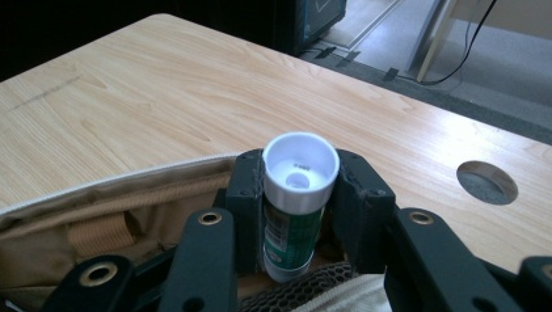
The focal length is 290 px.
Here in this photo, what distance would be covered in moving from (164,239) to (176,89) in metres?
0.255

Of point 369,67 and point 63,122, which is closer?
point 63,122

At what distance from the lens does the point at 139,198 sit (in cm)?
13.4

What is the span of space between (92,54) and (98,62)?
28 millimetres

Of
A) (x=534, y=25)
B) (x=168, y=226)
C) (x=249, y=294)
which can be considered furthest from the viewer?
(x=534, y=25)

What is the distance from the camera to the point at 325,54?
1.581 m

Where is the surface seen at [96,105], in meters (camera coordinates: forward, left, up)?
(0.337, 0.214, 0.060)

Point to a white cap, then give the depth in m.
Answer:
(295, 201), 0.088 m

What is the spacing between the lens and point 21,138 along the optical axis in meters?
0.302

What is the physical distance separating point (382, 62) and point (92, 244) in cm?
163.7

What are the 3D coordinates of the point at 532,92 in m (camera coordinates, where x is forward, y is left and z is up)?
(1.338, -1.212, 0.300)

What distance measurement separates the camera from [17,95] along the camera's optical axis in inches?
13.87

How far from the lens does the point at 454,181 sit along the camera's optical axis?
10.24 inches

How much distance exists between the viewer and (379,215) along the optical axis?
0.075m

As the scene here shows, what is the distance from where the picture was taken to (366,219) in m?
0.075

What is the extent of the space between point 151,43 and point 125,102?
0.142m

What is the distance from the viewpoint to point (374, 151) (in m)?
0.285

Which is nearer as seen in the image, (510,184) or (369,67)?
(510,184)
